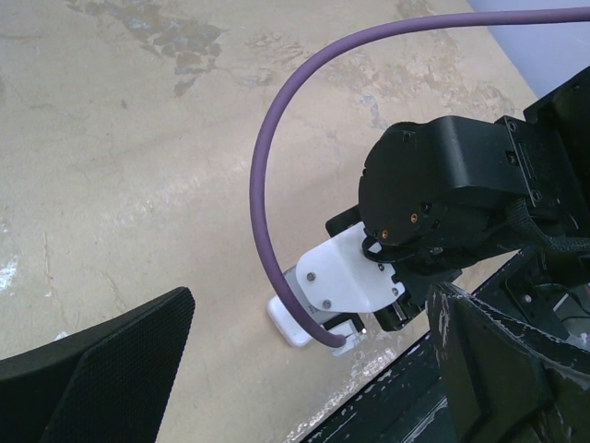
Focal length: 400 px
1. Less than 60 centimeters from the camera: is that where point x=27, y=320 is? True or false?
True
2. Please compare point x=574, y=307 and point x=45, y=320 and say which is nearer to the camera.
Point x=45, y=320, by the look of it.
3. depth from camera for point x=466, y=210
About 17.8 centimeters.
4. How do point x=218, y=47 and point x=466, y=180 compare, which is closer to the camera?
Point x=466, y=180, I think.
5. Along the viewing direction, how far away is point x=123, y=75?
Its depth is about 43.2 centimeters.
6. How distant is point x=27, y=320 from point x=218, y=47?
Around 34.4 centimeters, point to point.
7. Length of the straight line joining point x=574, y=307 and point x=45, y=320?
My estimate is 60.0 centimeters.
